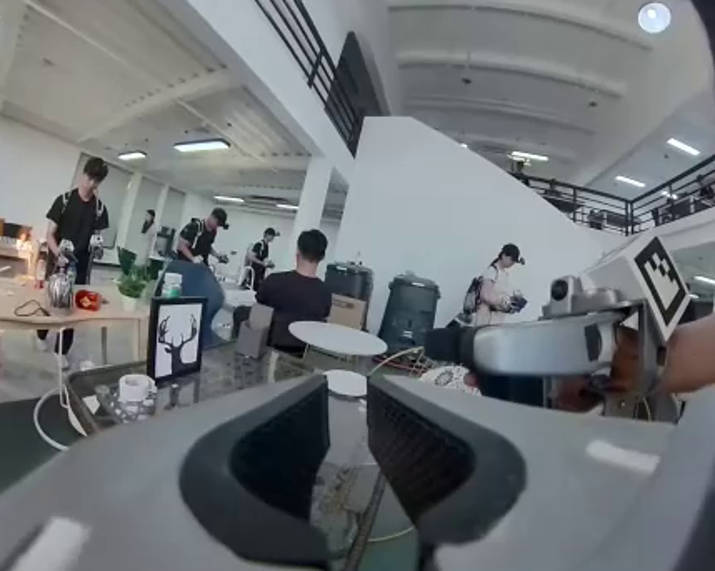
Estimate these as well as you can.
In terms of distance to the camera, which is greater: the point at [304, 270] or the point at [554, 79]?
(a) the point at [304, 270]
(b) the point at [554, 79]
b
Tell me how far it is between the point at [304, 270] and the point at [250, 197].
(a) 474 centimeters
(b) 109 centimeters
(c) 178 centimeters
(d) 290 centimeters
a
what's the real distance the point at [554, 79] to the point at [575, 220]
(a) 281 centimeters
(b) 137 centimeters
a
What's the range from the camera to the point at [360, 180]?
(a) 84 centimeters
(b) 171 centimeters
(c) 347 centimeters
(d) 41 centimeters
c
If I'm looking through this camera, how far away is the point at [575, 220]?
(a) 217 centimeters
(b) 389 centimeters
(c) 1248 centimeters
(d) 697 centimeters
b
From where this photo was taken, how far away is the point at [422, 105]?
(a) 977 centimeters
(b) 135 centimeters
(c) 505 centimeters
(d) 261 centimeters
c
